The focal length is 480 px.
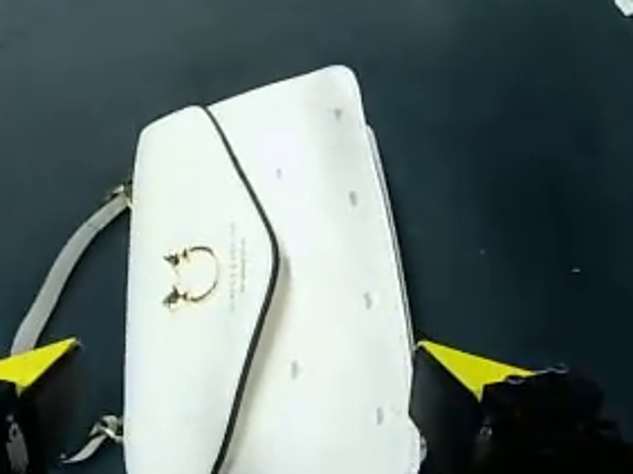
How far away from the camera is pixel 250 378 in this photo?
19.0cm

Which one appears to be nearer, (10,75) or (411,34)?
(411,34)

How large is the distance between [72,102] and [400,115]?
0.274m

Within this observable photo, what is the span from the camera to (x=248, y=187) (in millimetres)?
222

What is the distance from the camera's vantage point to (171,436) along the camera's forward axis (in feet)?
0.622

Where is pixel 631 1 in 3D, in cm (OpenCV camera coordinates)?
(110.7, -73.5, 120.0)

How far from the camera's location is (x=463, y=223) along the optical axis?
0.257m

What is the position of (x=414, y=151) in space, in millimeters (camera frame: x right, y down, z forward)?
(59, -50, 278)

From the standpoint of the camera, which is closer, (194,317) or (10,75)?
(194,317)

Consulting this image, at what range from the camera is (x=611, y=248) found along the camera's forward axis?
233 millimetres

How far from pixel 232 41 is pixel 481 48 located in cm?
18.8

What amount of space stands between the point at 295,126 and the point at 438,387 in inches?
6.41

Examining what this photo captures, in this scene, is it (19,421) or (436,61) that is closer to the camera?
(19,421)

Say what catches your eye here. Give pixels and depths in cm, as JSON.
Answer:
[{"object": "bag", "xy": [270, 306], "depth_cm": 19.8}]

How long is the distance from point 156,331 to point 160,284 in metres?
0.023

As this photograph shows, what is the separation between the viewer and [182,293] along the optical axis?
0.687 ft

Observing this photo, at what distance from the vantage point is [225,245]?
21.3 cm

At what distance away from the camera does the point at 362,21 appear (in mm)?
323
